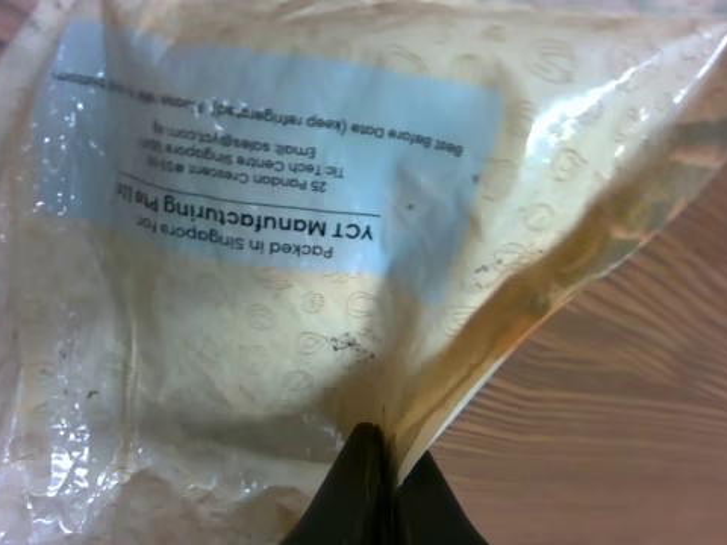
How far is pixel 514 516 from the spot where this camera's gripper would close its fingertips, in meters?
0.162

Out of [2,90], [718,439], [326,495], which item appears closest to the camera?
[326,495]

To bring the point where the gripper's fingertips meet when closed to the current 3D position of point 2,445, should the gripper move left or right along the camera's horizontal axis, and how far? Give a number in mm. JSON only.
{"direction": "left", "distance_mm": 89}

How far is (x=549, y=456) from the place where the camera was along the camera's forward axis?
226 millimetres

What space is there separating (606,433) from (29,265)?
0.835 ft

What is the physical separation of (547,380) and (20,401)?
189 millimetres

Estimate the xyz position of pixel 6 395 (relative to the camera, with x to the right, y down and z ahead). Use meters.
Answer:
(-0.082, 0.029, 0.118)

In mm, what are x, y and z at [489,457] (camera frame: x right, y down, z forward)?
(54, 79, 206)

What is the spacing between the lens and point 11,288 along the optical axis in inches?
4.60

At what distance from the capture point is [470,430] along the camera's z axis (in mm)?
198

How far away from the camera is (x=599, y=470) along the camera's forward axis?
0.249 m

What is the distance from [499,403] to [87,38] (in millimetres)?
184

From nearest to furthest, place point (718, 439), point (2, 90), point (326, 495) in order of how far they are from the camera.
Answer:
point (326, 495)
point (2, 90)
point (718, 439)

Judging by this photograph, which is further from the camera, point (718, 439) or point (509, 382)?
point (718, 439)

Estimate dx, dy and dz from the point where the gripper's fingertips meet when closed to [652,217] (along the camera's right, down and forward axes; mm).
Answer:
(133, -61, 132)

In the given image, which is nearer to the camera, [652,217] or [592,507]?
[652,217]

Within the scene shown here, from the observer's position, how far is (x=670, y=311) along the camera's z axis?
254 mm

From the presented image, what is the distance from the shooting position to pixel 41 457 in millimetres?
121

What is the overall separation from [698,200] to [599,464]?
0.149 m

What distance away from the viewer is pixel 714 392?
11.71 inches

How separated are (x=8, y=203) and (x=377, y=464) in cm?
10.2

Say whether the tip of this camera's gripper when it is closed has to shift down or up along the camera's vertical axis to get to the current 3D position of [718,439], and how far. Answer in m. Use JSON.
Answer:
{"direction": "down", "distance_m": 0.078}

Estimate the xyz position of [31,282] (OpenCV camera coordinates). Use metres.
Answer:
(-0.077, 0.002, 0.118)

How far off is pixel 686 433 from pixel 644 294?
0.379ft

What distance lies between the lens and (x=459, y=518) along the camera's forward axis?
6.0 cm

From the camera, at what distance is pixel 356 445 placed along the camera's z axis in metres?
0.082

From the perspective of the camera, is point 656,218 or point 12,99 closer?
point 12,99
